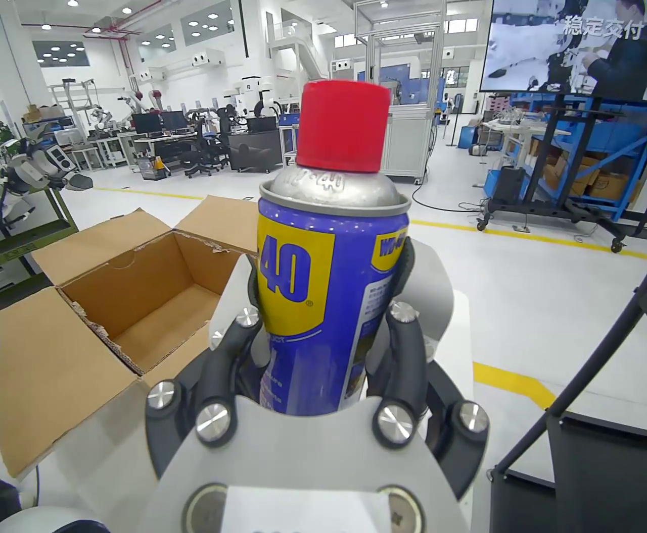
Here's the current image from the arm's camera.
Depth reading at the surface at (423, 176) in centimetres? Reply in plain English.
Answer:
From where the picture was taken, the surface at (423, 176) is about 317 centimetres away.
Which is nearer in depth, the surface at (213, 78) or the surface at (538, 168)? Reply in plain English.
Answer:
For the surface at (213, 78) versus the surface at (538, 168), closer to the camera is the surface at (538, 168).
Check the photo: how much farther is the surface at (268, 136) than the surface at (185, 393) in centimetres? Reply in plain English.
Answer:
Along the optical axis, the surface at (268, 136) is offset behind the surface at (185, 393) by 377 centimetres.
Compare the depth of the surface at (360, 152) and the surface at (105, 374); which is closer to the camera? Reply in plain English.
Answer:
Of the surface at (360, 152) and the surface at (105, 374), the camera is closer to the surface at (360, 152).
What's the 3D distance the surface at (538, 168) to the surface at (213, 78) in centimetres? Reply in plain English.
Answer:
A straight line from the surface at (538, 168) to the surface at (213, 78) would be 682 centimetres long.
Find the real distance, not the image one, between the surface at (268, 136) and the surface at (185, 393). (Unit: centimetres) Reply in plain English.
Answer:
Measured point to point, the surface at (268, 136) and the surface at (185, 393) are 435 centimetres apart.
